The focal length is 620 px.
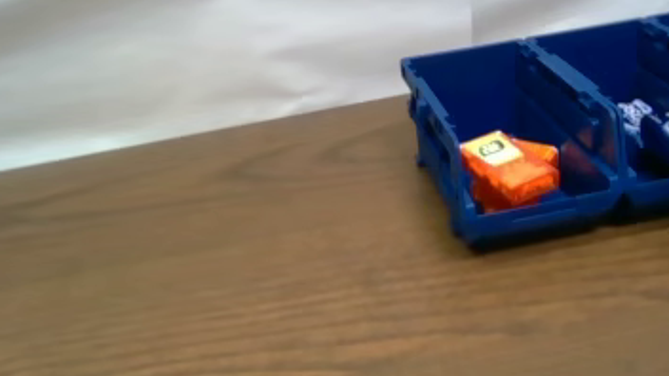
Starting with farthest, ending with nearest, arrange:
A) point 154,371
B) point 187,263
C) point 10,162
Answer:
point 10,162
point 187,263
point 154,371

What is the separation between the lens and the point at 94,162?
607 mm

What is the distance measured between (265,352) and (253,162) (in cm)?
23.9

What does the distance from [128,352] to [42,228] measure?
0.646 feet

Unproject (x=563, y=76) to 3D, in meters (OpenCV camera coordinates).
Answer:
(0.153, -0.074, 0.407)

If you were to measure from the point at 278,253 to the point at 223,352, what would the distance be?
9.3 centimetres

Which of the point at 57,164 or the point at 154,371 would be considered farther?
the point at 57,164

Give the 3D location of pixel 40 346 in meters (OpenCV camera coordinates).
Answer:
(-0.182, 0.099, 0.382)

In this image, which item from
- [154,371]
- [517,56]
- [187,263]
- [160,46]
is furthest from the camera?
[160,46]

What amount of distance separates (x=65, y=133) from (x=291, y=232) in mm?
303

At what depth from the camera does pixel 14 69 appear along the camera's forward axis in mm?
580

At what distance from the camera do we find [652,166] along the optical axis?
403 mm

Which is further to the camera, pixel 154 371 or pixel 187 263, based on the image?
pixel 187 263

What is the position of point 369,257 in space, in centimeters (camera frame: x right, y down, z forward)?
(2.4, 4.6, 40.8)

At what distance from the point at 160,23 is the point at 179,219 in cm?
19.9

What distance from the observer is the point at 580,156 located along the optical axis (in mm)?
391

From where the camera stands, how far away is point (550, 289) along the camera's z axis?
355 millimetres

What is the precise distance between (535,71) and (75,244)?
0.373m

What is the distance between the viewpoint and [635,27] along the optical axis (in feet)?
1.574

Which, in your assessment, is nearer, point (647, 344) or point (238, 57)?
point (647, 344)

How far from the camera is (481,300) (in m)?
0.356

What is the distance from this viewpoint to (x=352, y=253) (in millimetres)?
415

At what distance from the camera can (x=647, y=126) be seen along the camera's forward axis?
0.412m
